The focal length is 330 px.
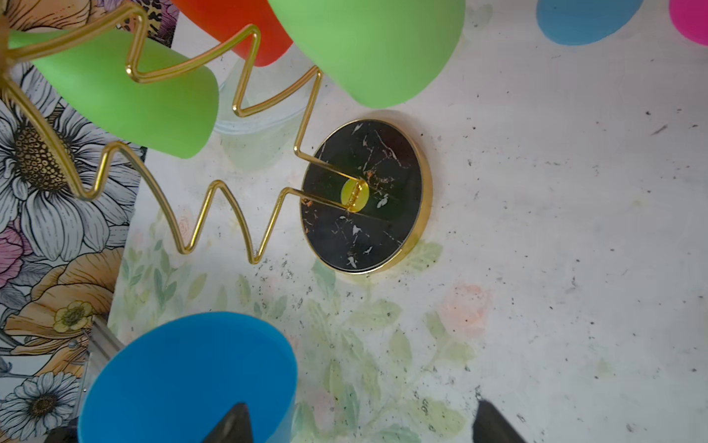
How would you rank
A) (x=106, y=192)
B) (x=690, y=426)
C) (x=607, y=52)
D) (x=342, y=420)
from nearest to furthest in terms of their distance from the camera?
1. (x=690, y=426)
2. (x=607, y=52)
3. (x=342, y=420)
4. (x=106, y=192)

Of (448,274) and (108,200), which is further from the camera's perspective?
(108,200)

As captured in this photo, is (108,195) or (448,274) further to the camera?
(108,195)

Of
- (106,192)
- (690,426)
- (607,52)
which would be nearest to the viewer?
(690,426)

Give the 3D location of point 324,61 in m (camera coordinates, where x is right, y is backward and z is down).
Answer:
(-0.015, -0.170, -0.075)

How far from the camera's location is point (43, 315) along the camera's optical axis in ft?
2.065

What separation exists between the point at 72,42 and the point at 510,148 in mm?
295

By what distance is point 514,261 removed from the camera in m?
0.278

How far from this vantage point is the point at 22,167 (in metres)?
0.569

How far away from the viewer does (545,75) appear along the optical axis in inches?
11.16

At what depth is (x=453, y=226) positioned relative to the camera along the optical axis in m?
0.310

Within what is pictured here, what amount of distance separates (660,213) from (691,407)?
0.393 ft

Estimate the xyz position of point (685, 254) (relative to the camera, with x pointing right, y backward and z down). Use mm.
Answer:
(225, -220, 21)

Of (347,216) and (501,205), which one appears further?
(347,216)

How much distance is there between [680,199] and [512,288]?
0.410 ft

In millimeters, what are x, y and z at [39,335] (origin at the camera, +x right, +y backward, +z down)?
(-585, -629, 199)

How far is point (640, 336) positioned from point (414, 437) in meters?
0.200

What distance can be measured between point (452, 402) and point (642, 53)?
0.301 m

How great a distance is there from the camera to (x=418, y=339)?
31.4 cm

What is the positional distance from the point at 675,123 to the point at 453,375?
24.6 centimetres

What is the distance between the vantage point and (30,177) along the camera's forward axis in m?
0.578

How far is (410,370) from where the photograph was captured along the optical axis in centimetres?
31.5

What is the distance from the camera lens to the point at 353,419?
0.342m
